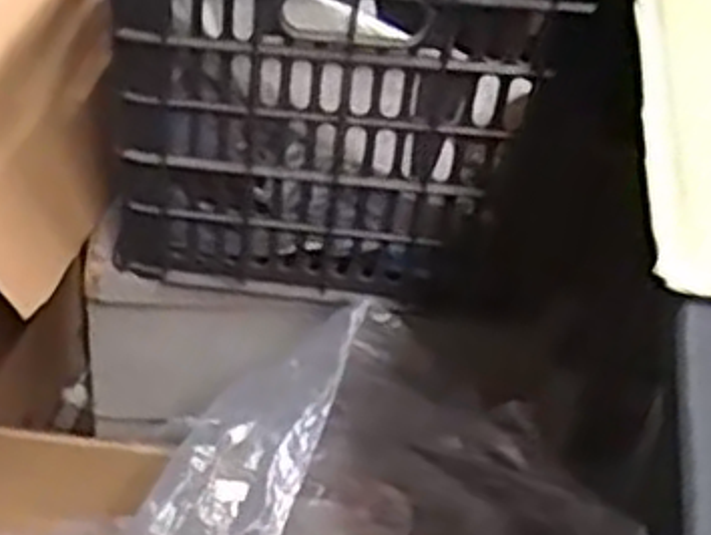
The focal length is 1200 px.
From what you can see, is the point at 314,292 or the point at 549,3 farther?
the point at 314,292

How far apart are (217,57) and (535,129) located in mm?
216

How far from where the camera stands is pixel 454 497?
2.884ft

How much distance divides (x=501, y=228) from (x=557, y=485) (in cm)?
18.2

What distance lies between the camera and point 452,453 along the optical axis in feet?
2.77

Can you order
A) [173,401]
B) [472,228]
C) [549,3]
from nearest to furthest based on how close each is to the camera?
[549,3] < [472,228] < [173,401]

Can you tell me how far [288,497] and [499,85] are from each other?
300mm

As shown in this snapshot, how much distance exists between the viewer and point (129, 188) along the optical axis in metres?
0.87

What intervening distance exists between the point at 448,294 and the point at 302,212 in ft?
0.41

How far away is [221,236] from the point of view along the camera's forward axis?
0.89 metres

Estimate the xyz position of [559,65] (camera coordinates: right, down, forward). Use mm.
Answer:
(127, -128, 798)

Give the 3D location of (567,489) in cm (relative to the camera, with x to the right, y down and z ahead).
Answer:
(13.4, 14.3, 79.5)

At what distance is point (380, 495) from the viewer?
0.83 metres

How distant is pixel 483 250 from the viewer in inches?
34.30

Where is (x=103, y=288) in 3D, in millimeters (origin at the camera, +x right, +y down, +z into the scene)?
(-200, 16, 937)

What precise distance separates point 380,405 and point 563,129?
0.23m

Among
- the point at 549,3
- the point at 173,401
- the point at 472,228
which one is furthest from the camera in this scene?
the point at 173,401

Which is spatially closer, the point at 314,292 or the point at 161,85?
the point at 161,85

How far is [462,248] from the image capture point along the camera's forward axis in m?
0.87

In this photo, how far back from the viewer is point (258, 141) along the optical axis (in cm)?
84.4

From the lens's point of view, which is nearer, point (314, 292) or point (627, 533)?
point (627, 533)

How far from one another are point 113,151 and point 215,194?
80mm

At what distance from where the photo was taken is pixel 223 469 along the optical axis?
2.510 ft
